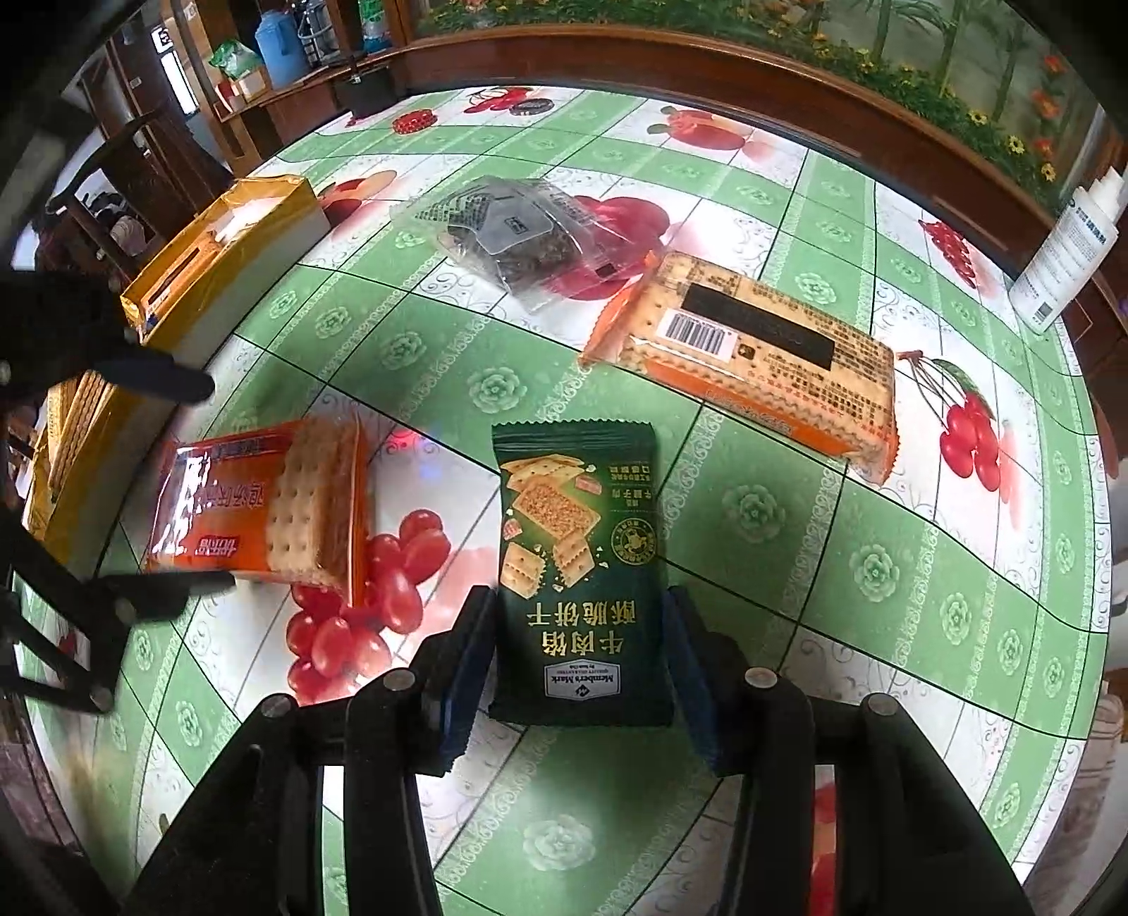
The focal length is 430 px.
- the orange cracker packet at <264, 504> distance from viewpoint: 11.4 centimetres
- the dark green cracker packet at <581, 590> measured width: 4.4 centimetres
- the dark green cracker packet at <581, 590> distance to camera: 11.5 centimetres
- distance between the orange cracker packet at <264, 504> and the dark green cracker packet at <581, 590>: 10.5 centimetres
